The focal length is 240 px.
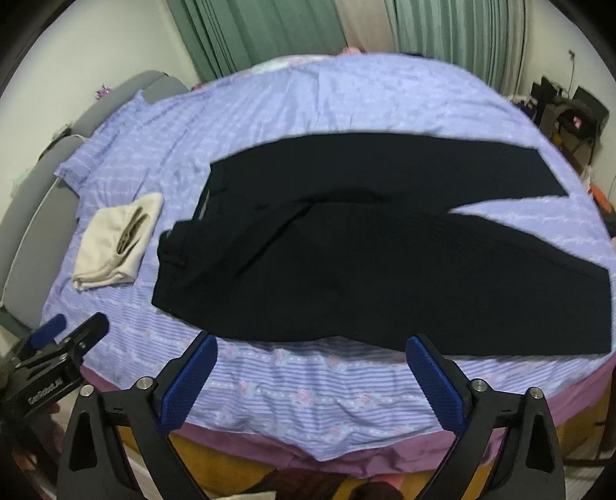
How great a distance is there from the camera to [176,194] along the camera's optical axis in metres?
0.508

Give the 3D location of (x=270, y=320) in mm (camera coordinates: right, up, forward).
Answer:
(-52, -71, 292)

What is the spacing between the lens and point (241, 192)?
0.429 metres

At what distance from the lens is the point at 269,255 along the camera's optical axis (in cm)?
33.1

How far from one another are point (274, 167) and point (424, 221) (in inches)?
11.68

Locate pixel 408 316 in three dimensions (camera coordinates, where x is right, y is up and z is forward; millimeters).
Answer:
(114, -63, 264)

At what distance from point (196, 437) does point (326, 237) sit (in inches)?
16.01

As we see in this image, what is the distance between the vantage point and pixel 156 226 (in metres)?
0.471

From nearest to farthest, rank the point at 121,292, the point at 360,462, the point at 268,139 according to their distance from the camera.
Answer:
1. the point at 360,462
2. the point at 121,292
3. the point at 268,139

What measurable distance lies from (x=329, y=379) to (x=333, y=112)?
1.984 ft

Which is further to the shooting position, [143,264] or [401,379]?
[143,264]

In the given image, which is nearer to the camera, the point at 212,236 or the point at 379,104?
the point at 212,236

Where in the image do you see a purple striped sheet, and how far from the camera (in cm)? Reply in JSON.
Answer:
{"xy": [308, 389], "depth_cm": 25.5}

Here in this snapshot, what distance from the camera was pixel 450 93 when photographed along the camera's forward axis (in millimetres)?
566

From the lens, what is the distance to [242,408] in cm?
25.8

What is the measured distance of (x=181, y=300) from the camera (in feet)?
1.085

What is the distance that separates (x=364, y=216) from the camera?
12.76 inches

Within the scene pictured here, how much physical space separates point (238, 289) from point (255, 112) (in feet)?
2.031

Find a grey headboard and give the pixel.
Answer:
[34,184]
